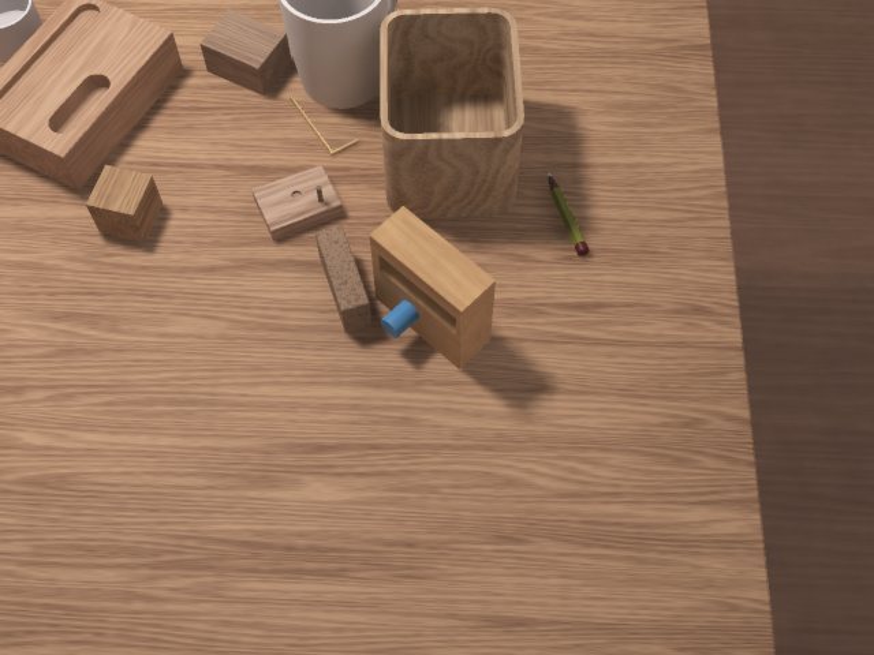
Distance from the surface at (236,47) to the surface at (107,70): 0.113 m
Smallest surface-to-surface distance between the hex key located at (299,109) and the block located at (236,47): 0.022 m
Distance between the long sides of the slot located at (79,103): 0.025 m
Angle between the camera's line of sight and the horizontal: 62°
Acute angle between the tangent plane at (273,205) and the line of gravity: 90°
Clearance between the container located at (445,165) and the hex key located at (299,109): 0.024 m
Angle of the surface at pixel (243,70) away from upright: 1°
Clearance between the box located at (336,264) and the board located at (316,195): 0.030 m
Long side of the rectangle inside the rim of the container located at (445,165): 0.122 m
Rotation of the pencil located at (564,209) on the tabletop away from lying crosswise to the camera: 72°
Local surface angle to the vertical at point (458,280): 90°
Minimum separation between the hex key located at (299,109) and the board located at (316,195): 0.020 m
